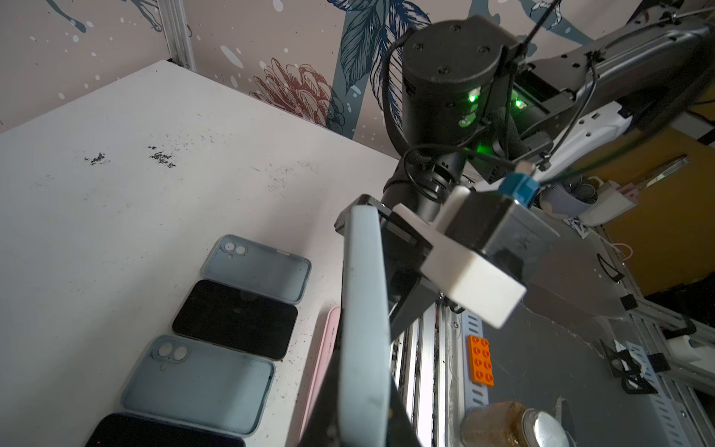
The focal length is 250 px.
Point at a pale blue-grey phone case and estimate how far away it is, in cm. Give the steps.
Position in the image: (207, 390)
Opposite edges: (136, 369), (265, 400)
Size in the image = √((265 - 136)² + (400 - 369)²) = 133 px
True size ≈ 14.9 cm
Distance = focal length × true size / size in the image = 250 × 14.9 / 133 = 28.0 cm
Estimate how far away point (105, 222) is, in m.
0.375
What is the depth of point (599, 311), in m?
0.549
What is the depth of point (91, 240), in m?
0.356
